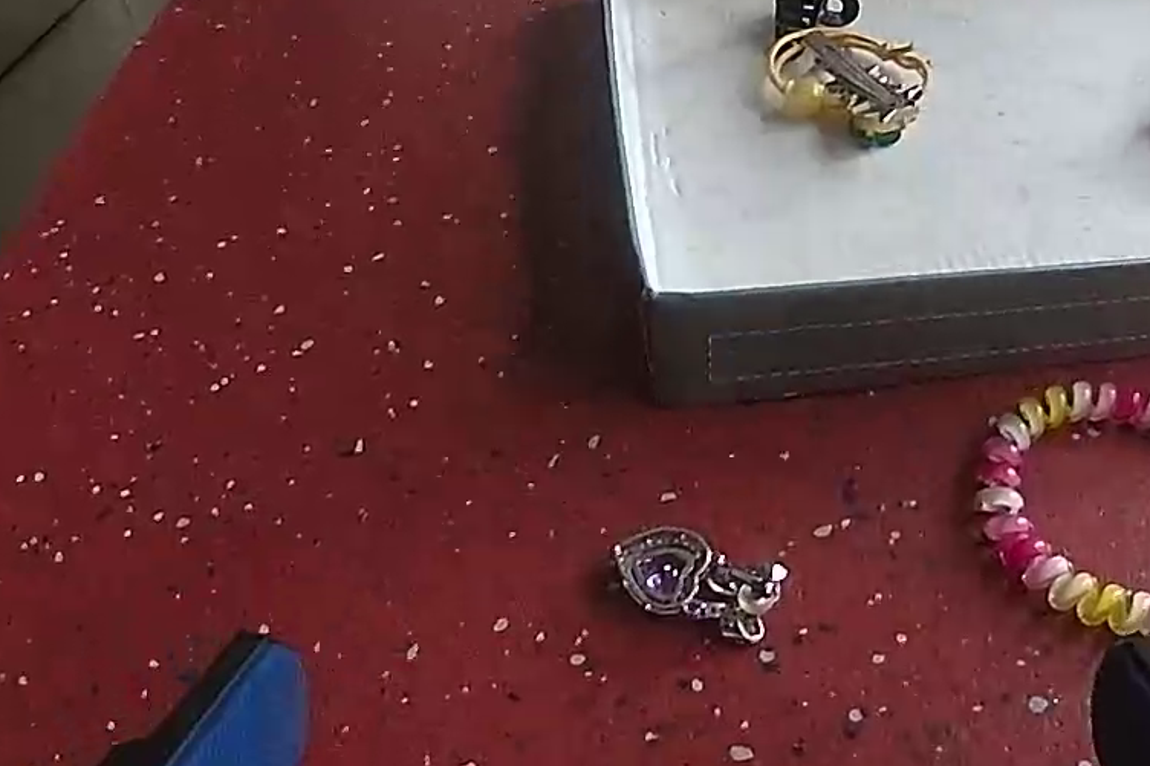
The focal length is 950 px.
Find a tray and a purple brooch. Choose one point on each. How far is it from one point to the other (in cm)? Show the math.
Tray: at (1086, 329), depth ≈ 20.4 cm
Purple brooch: at (696, 584), depth ≈ 17.8 cm
Offset in the image plane ≈ 10.3 cm
Depth offset = 20.4 - 17.8 = 2.6 cm
Total distance = √(offset in the image plane² + depth offset²) = √(10.3² + 2.6²) = 10.6 cm
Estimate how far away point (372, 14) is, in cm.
35.1
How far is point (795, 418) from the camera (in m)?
0.211
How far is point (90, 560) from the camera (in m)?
0.193
